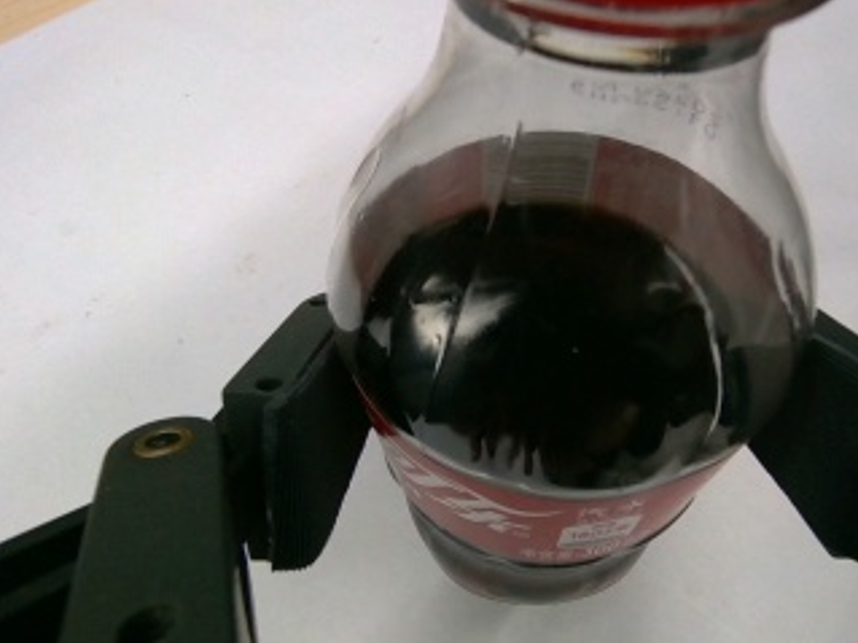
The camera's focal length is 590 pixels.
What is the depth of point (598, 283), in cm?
6.8
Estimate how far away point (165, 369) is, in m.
0.214
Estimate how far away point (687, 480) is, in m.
0.080
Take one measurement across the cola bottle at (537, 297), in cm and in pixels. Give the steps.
Actual size ≈ 6.9 cm
Edges: (329, 294), (810, 302)
Apparent size = sqrt((810 - 329)^2 + (302 - 294)^2) = 481 px
